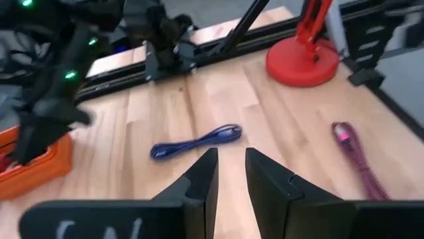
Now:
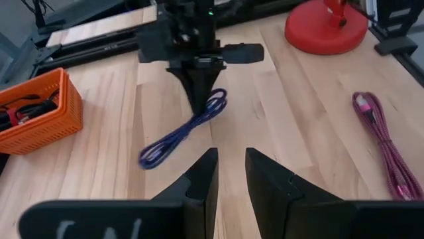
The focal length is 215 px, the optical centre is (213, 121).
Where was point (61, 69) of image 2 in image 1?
hidden
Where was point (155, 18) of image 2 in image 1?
[144, 58]
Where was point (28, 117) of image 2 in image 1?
[17, 162]
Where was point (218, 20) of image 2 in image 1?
[203, 59]
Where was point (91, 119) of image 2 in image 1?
[81, 159]
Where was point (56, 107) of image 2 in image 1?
[46, 150]
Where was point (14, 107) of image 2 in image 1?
[4, 152]
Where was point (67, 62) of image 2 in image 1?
hidden
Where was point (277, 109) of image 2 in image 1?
[261, 142]
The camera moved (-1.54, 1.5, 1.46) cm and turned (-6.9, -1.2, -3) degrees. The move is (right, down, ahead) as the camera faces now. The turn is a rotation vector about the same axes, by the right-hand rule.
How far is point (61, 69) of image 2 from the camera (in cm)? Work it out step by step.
In image 1: hidden, so can't triangulate
Estimated depth ≈ 39.6 cm
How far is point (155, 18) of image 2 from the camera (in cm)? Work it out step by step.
In image 1: (144, 58)
Lens distortion: small
Without the rotation = (144, 58) rotated by (6.9, 1.2, 3) degrees = (150, 26)
Parallax in y = 26 − 18 = 8 px, too small to triangulate
Estimated depth ≈ 56.8 cm
